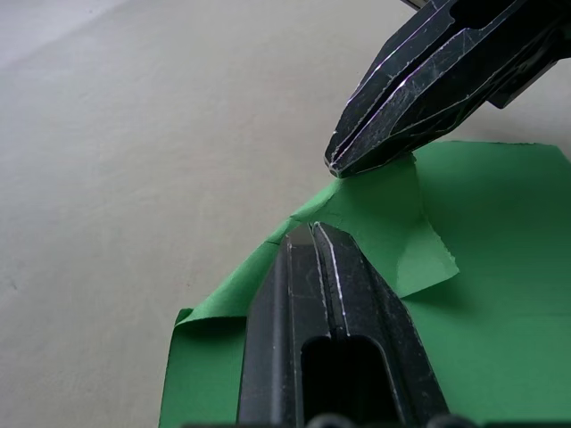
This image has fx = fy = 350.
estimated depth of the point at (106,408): 0.079 m.
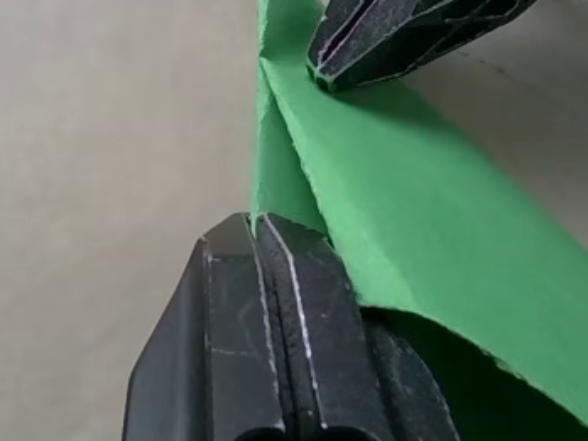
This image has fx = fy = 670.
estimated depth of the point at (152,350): 0.066 m.
